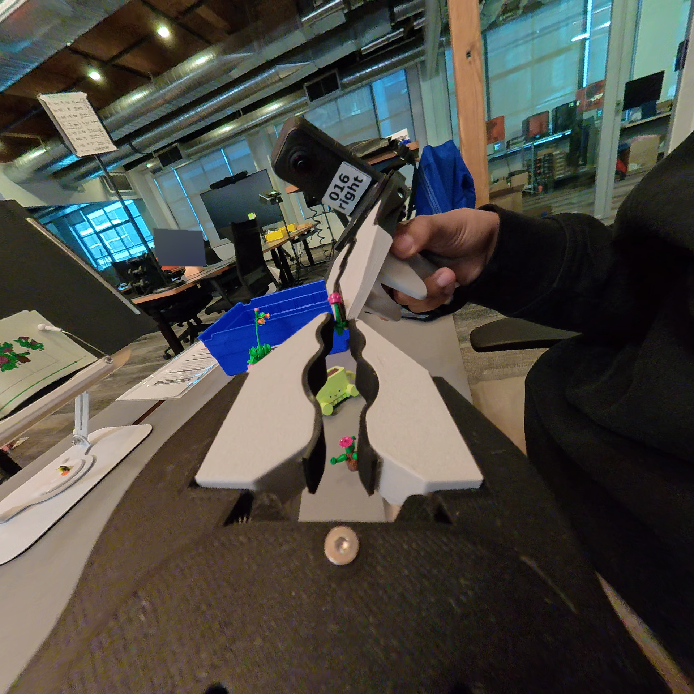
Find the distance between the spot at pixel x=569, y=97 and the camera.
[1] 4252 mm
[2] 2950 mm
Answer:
1
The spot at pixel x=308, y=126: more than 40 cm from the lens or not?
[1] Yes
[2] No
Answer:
2
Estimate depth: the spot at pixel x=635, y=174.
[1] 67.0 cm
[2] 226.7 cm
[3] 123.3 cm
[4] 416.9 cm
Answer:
4
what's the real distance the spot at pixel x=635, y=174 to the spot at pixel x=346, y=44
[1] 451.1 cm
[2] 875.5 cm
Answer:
1
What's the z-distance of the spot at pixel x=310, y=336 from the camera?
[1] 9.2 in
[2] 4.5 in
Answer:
2
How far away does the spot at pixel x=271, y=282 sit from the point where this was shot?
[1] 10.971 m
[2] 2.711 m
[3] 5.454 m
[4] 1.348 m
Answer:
2
